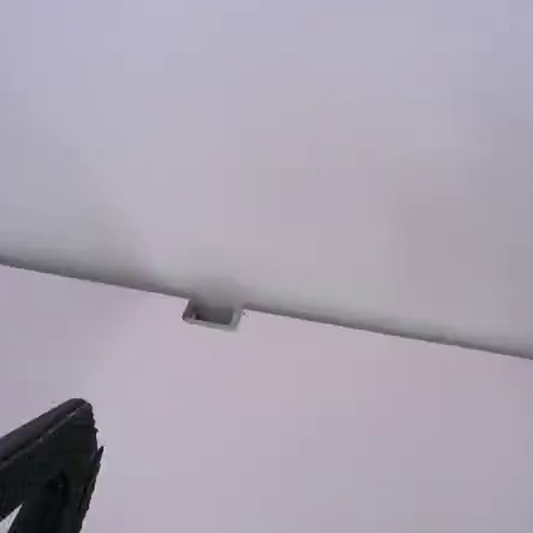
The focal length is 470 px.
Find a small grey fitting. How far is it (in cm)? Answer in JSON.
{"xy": [212, 312], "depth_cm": 55.1}
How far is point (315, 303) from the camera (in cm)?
54.1
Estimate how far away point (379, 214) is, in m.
0.424
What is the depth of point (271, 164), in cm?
41.0
